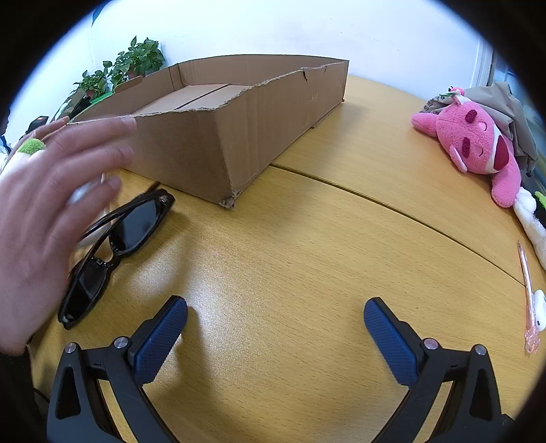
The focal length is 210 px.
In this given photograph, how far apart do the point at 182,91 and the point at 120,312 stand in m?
0.52

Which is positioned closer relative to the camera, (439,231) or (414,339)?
(414,339)

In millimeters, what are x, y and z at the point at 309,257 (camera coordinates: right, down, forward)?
(24, 15, 139)

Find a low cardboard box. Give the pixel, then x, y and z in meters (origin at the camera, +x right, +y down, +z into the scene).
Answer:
[218, 136], at (-0.031, -0.056, 0.106)

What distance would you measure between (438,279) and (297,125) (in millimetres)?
199

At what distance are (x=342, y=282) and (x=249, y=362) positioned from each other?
75 millimetres

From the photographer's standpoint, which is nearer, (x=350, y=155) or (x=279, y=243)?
(x=279, y=243)

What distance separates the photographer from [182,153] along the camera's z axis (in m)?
0.13

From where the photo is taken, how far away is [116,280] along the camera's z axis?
0.13 metres

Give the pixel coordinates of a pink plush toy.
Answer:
[478, 147]

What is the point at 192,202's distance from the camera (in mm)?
171

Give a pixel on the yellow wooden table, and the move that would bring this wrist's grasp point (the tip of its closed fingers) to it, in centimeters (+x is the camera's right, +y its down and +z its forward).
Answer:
[290, 259], offset (1.0, -2.1, 0.9)

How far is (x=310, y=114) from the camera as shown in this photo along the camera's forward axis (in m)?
0.22

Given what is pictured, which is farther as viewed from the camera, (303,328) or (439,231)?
(439,231)

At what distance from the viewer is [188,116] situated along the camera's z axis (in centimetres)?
9.8

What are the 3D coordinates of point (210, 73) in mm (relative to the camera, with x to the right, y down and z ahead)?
(-160, -404, 388)

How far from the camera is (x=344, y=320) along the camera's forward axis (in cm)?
11.3

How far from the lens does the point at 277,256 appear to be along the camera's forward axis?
140 mm

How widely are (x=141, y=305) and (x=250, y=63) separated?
471mm

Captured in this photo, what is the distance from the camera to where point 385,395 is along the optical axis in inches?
3.24

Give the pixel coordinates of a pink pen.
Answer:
[527,293]
